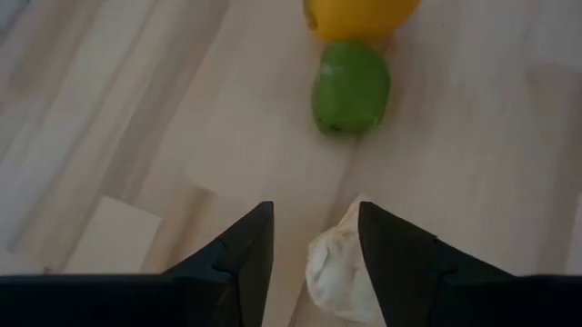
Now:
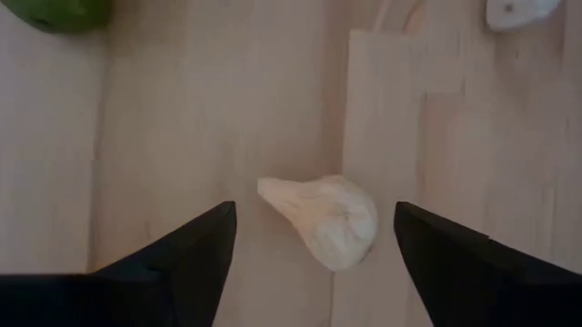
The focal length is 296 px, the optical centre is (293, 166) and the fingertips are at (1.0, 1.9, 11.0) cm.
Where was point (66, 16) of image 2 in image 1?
[358, 122]
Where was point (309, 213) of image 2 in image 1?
out of view
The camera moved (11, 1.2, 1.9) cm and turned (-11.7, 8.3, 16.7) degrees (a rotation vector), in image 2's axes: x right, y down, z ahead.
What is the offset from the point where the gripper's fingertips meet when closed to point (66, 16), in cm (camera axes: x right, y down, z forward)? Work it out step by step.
Same point in image 1: (358, 122)
Lens distortion: small
Corrected for the turn = (358, 122) rotated by (11.7, -8.3, -16.7) degrees = (292, 48)
Parallax in x = 292 − 66 = 226 px
Pixels from centre = 292 − 293 = -1 px
Depth = (focal length × move right − pixels from centre × move ahead) ÷ parallax = (296 × 11 − (-1) × 1.9) ÷ 226 = (3256 − (-1.9)) ÷ 226 = 3257.9 ÷ 226 = 14.4 cm
Right of the camera ≈ -11.2 cm
Down from the camera ≈ -7.4 cm
Offset = (right, down, depth) − fingertips = (-11.2, -7.4, 14.4) − (1.0, 1.9, 11.0) = (-12.2, -9.3, 3.4) cm
Between the fingers? no
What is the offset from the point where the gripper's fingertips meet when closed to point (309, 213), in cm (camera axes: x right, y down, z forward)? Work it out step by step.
Same point in image 1: out of view, so can't triangulate
Estimated depth ≈ 15.9 cm
Right of the camera = (x − centre x) × depth ÷ focal length = (309 − 293) × 15.9 ÷ 296 = 0.9 cm
Down from the camera = (y − centre y) × depth ÷ focal length = (213 − 166) × 15.9 ÷ 296 = 2.5 cm
Offset = (right, down, depth) − fingertips = (0.9, 2.5, 15.9) − (1.0, 1.9, 11.0) = (-0.1, 0.6, 4.9) cm
Between the fingers? no
